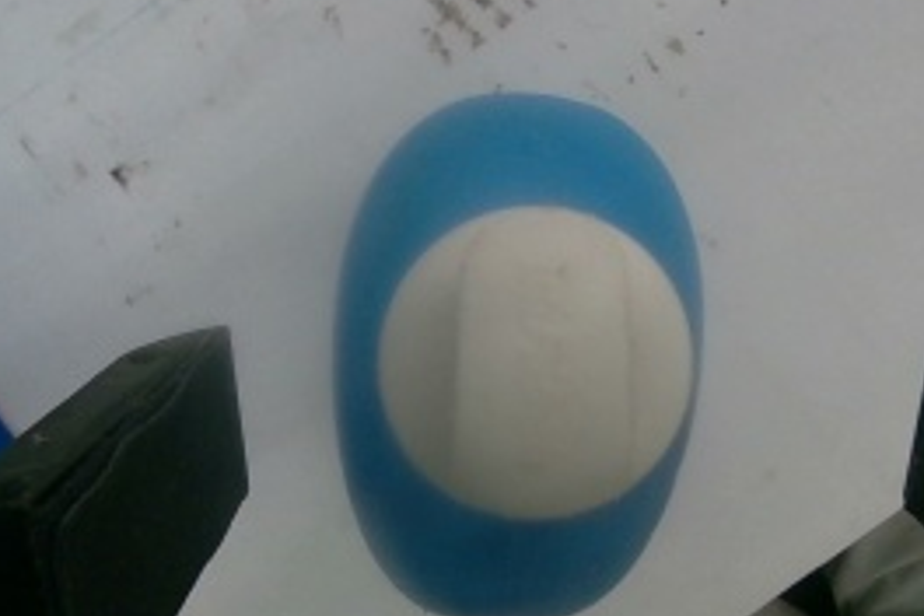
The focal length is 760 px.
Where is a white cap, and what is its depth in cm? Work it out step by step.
Location: (537, 362)
Opposite edges: (379, 364), (691, 364)
Apparent span = 691 - 379 = 312 px
True span ≈ 3.2 cm
Depth = focal length × true span / apparent span = 760 × 3.2 / 312 = 7.8 cm
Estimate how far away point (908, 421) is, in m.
0.274
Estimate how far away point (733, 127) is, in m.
0.265
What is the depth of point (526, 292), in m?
0.070
